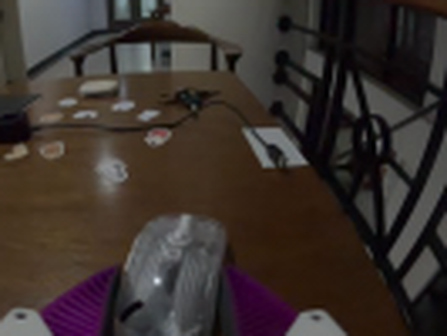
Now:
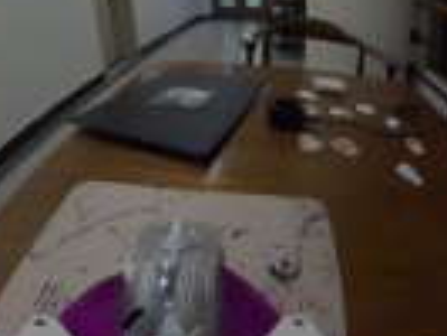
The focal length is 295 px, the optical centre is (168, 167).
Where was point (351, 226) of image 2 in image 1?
out of view
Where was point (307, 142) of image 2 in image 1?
[15, 151]
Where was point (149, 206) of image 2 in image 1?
out of view
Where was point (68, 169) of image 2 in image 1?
out of view
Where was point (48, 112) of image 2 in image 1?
out of view
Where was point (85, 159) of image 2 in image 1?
out of view
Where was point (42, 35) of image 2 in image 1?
out of view
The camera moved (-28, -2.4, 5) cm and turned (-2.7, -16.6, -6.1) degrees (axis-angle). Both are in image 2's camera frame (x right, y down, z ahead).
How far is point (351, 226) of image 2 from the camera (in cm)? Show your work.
Match in image 1: out of view, so can't triangulate
Depth by eye ≈ 23.6 cm
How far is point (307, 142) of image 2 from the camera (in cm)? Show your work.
Match in image 1: (15, 151)
Lens distortion: too large to triangulate
Depth by eye ≈ 36.4 cm
